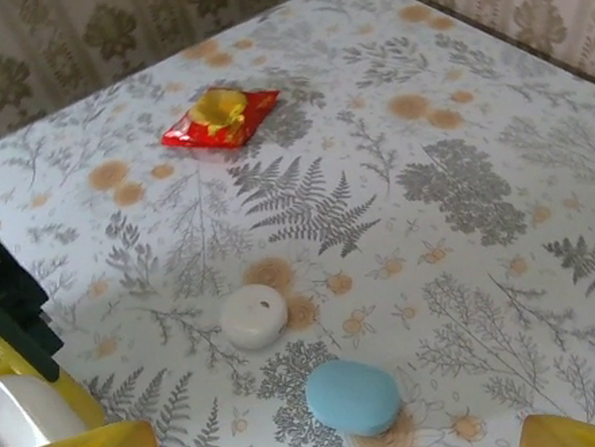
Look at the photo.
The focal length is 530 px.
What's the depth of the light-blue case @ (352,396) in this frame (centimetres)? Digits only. 31.9
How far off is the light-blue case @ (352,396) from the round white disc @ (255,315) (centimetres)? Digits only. 9.4
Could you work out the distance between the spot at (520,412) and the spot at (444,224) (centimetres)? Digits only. 16.1
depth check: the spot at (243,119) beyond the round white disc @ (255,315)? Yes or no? yes
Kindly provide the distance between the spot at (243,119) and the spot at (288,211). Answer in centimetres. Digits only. 12.2
